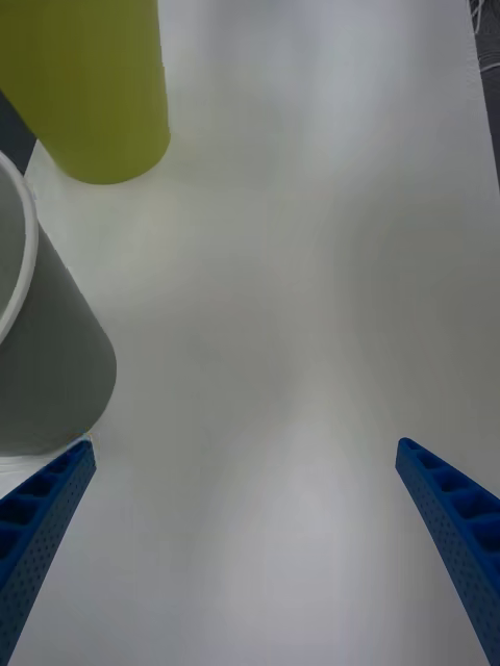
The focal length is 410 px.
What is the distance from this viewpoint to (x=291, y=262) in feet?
1.574

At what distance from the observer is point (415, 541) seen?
0.373 meters

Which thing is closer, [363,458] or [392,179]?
[363,458]

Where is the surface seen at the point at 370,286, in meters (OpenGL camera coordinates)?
(0.140, 0.056, -0.469)

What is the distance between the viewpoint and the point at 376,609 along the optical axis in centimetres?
35.4

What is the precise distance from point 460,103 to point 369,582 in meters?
0.619

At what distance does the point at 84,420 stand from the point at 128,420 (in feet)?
0.141

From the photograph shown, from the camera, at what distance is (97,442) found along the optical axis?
0.405 metres

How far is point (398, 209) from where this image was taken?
1.666ft

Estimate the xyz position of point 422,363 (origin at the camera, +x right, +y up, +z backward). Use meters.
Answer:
(0.186, -0.031, -0.435)

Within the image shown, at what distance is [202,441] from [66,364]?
16.5 centimetres

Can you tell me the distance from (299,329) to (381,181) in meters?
0.235

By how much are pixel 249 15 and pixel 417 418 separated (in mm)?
659

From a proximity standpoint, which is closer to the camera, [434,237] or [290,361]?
[290,361]

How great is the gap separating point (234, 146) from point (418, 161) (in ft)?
0.798

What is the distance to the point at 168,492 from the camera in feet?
1.273

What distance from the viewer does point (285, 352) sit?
1.442 feet

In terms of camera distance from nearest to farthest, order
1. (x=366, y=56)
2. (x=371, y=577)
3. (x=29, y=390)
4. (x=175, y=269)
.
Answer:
1. (x=29, y=390)
2. (x=371, y=577)
3. (x=175, y=269)
4. (x=366, y=56)

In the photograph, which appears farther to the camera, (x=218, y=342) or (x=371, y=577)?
(x=218, y=342)

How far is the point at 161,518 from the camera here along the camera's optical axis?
0.380 m

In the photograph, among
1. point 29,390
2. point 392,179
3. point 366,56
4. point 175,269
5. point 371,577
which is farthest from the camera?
point 366,56

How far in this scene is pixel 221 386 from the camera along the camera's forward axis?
0.426 m

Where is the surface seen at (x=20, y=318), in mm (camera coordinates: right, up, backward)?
(-118, 8, -211)
